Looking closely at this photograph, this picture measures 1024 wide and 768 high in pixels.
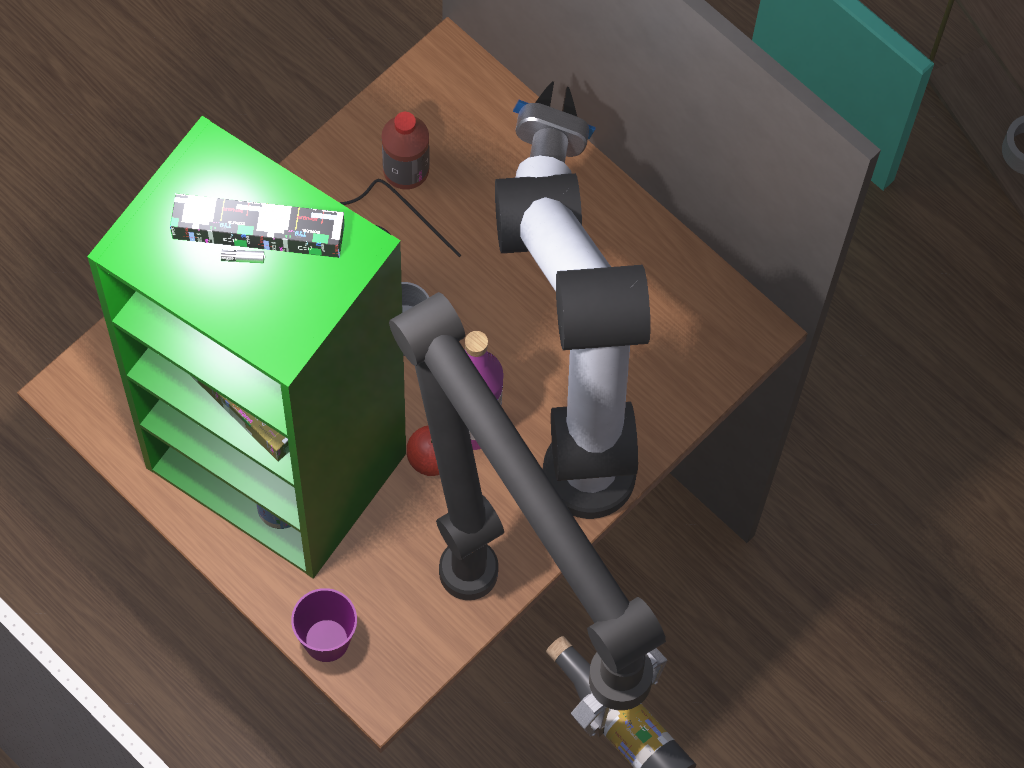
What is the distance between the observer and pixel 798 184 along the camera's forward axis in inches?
143.88

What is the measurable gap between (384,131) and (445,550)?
2.018 feet

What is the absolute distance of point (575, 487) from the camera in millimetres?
3839

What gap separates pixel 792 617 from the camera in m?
4.768

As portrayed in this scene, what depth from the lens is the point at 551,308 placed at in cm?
398.1

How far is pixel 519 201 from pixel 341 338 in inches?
19.94

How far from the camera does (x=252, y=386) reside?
335.1 centimetres

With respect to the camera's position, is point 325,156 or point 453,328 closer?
point 453,328

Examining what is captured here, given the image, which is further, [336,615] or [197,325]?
[336,615]

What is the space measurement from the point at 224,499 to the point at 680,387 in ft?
2.176

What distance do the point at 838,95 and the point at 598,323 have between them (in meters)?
1.636

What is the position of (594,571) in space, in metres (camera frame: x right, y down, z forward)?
(0.094, 0.215, 3.176)

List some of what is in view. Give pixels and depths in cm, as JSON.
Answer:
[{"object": "bottle", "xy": [624, 724], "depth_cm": 340.2}, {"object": "battery", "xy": [242, 256], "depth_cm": 321.1}]

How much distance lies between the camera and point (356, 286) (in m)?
3.214

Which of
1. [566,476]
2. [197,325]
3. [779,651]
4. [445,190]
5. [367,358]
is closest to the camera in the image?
[197,325]

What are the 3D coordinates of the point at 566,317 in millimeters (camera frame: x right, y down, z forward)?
(68, -82, 3437)

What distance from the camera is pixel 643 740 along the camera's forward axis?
3393 mm

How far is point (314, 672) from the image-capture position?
3768 millimetres
